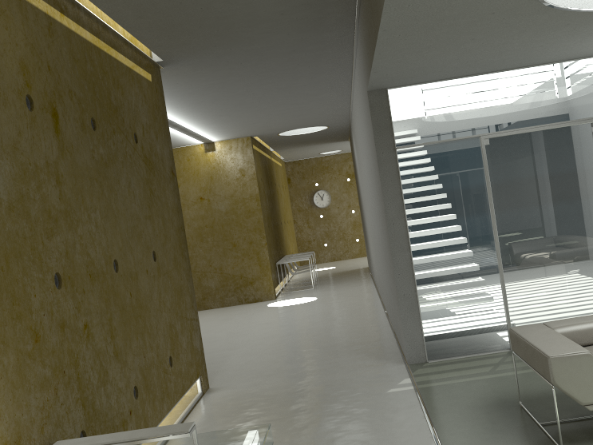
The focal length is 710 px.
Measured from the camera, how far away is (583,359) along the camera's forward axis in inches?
161

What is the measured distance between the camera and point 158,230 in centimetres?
625

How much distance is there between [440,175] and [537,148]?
0.96 m

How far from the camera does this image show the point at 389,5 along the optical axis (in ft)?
13.0

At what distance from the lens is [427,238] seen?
6.86m

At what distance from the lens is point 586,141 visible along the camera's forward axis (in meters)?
6.70

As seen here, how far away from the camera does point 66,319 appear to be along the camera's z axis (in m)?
4.04

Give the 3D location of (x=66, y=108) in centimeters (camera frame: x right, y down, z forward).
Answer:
(-145, -72, 454)

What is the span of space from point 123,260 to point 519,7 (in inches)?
127

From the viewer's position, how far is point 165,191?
264 inches

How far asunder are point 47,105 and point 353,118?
831cm

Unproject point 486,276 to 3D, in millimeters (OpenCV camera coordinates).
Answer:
(1853, 529, 6827)

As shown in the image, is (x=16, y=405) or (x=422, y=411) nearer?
(x=16, y=405)

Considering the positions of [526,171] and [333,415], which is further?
[526,171]

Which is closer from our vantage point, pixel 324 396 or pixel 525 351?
pixel 525 351

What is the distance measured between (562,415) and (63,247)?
11.2 feet

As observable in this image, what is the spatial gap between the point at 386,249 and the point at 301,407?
90.1 inches

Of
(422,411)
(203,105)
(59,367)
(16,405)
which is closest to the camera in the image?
(16,405)

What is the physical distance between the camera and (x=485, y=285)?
683cm

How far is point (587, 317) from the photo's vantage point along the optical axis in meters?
4.96

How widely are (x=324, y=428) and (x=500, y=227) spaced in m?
2.74

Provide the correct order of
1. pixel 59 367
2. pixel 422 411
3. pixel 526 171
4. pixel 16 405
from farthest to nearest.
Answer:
pixel 526 171, pixel 422 411, pixel 59 367, pixel 16 405

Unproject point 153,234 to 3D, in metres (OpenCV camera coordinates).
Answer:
(-1.21, 0.10, 6.08)
